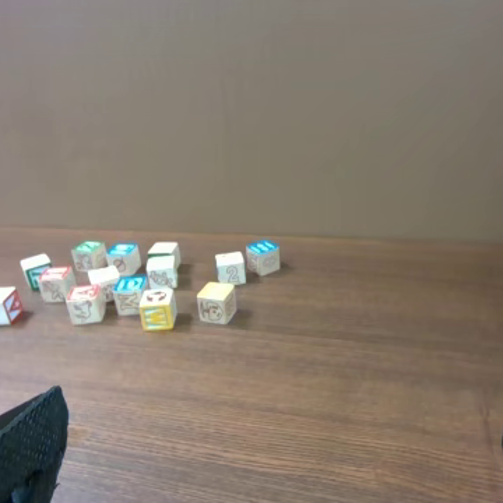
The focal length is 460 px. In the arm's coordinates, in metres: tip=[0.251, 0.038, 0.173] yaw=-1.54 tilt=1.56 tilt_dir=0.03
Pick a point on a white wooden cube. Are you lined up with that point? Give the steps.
White wooden cube: at (87, 306)
Where the gripper would land if lowered straight down: below the picture
Gap right in the picture ≈ -0.212 m
Gap up in the picture ≈ 0.322 m
Picture right, in the arm's axes = (cos(yaw), sin(yaw)) = (cos(-1.54), sin(-1.54)) = (0.031, -1.000)
Picture up, in the arm's axes = (-sin(yaw), cos(yaw)) = (1.000, 0.031)
Move = gap right × picture right + gap up × picture up = -0.212 × (0.031, -1.000) + 0.322 × (1.000, 0.031) = (0.315, 0.222) m
Goal = tip + move = (0.251, 0.038) + (0.315, 0.222) = (0.566, 0.260) m
Distance to move = √(0.315² + 0.222²) = 0.385 m
Lined up (within 0.02 m)? 0.385 ≥ 0.02, so no
